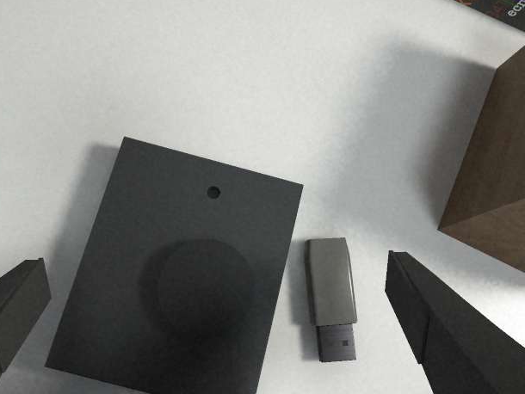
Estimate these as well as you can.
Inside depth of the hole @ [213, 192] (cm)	0.5
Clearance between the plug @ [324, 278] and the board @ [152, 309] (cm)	0.7
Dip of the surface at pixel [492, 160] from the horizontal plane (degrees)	90
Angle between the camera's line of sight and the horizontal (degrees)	74
